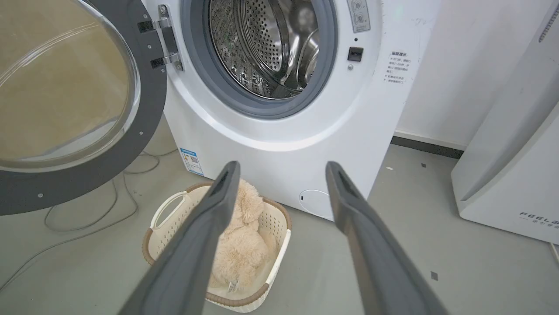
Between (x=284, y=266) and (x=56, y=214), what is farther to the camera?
(x=56, y=214)

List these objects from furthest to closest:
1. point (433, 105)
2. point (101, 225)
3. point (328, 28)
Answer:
point (433, 105), point (101, 225), point (328, 28)

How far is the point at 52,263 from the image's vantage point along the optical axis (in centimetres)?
56.0

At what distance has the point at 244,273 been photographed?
453 millimetres

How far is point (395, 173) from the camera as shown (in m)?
0.812

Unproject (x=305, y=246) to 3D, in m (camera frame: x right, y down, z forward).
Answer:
(0.075, 0.255, 0.595)

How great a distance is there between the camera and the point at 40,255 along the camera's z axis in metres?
0.578

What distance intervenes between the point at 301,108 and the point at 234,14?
16.60 inches

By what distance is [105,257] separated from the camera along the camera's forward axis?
1.889 ft

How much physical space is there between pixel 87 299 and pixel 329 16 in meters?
0.802

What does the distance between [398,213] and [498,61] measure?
1.844ft

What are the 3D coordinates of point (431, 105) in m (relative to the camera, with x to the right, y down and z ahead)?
(0.568, -0.185, 0.784)

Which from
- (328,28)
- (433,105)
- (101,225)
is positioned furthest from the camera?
(433,105)

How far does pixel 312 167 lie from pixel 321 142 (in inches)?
3.21

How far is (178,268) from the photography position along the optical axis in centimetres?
6.1

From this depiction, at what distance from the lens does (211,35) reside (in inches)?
20.55

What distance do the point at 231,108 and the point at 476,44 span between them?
0.764 m

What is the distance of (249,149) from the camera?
0.580 metres

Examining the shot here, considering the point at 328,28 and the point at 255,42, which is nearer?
the point at 328,28

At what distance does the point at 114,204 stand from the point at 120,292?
0.324 m

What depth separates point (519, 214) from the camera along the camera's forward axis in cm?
54.8

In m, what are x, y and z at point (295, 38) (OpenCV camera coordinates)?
(0.060, -0.402, 0.735)

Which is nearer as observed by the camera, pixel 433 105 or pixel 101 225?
pixel 101 225
